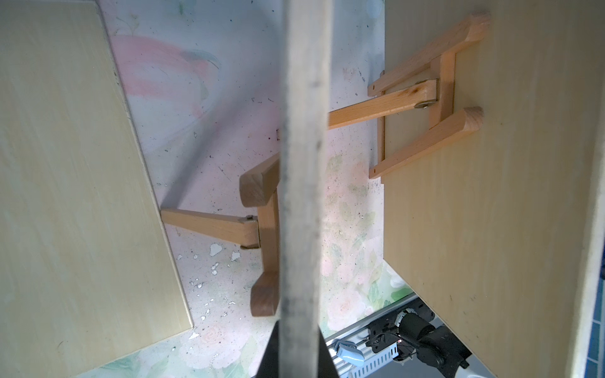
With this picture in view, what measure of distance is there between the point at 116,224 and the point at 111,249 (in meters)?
0.035

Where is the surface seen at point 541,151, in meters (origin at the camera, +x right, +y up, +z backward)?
(0.149, 0.029, -0.128)

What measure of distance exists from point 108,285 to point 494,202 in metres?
0.460

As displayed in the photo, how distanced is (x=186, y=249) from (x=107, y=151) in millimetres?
167

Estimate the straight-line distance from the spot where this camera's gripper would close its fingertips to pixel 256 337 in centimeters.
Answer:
36.3

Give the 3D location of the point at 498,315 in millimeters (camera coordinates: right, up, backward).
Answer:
(164, -85, -170)

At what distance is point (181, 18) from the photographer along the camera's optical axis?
0.308 m

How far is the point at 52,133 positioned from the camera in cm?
26.7

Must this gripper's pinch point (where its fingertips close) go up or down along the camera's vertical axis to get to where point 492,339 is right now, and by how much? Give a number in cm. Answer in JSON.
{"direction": "down", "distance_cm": 5.5}

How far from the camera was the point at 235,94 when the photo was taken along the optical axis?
0.344 m

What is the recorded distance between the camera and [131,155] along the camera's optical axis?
0.299 metres

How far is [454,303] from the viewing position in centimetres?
21.9

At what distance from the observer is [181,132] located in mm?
323

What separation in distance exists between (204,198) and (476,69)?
13.90 inches

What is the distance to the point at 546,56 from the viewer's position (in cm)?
12.1

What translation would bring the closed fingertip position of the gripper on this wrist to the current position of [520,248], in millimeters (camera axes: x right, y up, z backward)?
(157, 21, -52)

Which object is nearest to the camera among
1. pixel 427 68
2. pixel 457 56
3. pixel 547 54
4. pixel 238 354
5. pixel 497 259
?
pixel 547 54

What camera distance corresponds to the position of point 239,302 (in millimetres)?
380

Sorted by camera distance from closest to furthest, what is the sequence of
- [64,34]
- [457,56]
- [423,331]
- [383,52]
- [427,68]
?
[457,56] < [427,68] < [64,34] < [383,52] < [423,331]

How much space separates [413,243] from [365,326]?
0.291 meters

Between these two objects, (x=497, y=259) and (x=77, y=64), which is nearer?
(x=497, y=259)

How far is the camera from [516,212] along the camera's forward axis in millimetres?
147

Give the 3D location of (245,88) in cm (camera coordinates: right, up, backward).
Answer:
(-8.2, 17.5, -34.8)

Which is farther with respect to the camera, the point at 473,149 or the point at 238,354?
the point at 238,354

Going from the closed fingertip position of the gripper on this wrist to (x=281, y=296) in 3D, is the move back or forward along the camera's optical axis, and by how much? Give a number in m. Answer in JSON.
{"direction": "back", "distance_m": 0.032}

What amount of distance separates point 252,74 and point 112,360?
466mm
